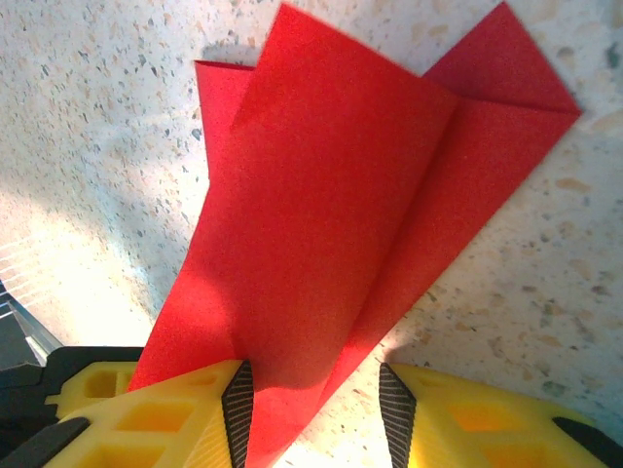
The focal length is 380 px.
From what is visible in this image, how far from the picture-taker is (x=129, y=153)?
0.13 m

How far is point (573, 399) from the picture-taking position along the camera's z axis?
0.211 ft

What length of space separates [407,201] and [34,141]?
21.5 centimetres

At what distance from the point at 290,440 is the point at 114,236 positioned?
0.12 metres

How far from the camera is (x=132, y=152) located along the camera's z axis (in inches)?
5.15

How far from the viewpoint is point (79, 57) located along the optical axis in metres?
0.13

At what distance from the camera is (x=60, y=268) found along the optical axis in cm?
27.7

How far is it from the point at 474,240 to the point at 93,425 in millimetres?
70

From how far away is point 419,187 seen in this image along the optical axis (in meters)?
0.06

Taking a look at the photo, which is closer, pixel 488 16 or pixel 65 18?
pixel 488 16

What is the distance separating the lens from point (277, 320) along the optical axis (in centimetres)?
8.5

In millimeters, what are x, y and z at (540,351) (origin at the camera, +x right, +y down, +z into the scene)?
(39, 19, 65)

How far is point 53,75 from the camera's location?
5.80 inches

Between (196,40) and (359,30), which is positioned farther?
(196,40)

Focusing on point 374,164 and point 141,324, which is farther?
point 141,324

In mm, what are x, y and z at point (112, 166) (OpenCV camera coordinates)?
(-77, -28, 146)

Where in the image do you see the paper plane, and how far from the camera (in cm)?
(331, 214), 6.7 cm

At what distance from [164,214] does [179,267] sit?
0.073ft
